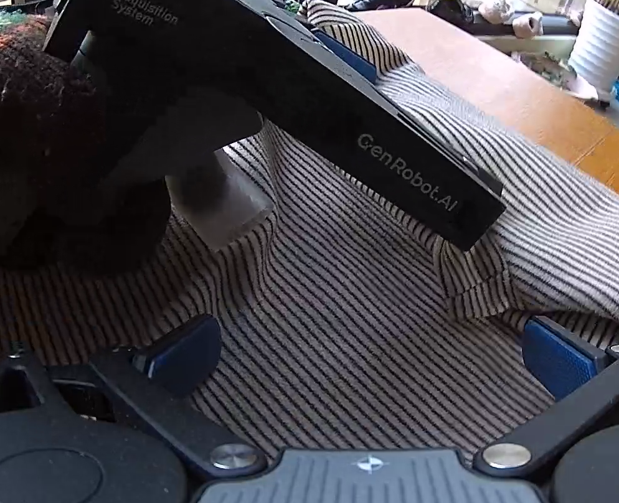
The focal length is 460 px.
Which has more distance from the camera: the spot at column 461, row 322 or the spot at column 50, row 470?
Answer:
the spot at column 461, row 322
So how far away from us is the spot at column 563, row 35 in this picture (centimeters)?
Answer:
173.0 centimeters
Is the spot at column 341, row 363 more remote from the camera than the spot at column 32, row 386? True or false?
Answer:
true
